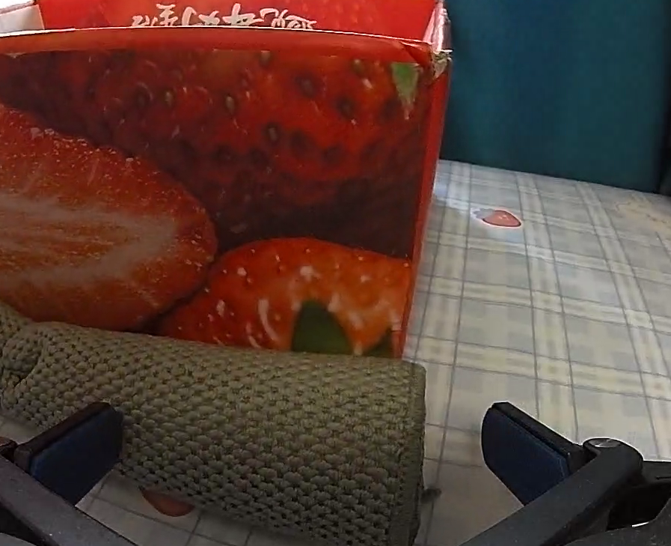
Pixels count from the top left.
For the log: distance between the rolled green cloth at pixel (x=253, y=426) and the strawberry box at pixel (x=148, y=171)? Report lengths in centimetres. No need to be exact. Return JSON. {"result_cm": 8}
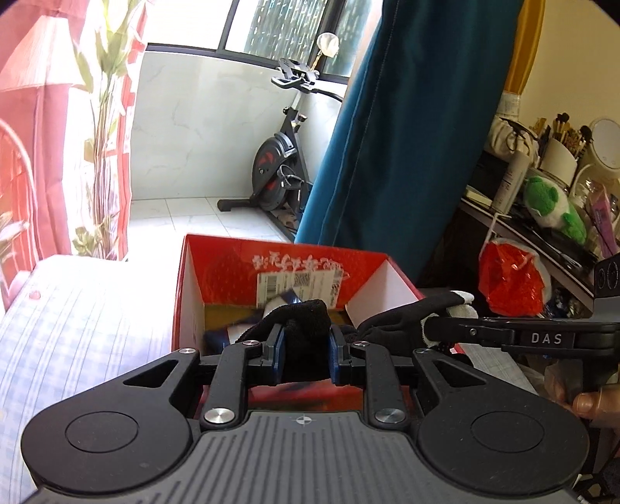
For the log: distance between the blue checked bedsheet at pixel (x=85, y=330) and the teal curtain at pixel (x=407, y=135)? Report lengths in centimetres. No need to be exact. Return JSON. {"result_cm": 59}
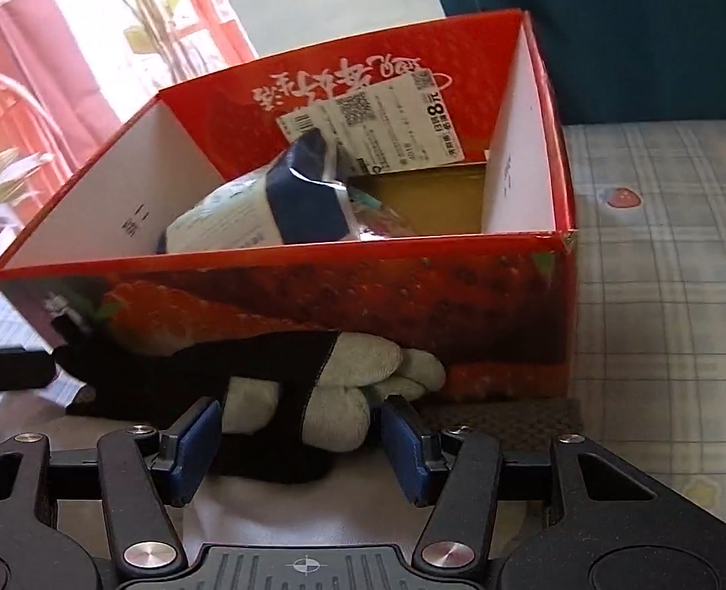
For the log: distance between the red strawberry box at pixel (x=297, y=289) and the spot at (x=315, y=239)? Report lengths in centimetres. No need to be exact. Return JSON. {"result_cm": 8}
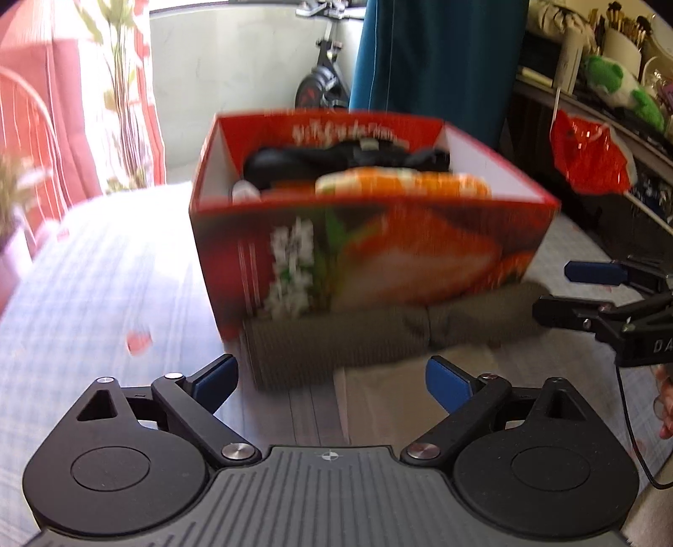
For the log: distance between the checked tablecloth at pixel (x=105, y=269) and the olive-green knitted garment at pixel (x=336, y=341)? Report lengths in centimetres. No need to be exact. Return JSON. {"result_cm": 28}
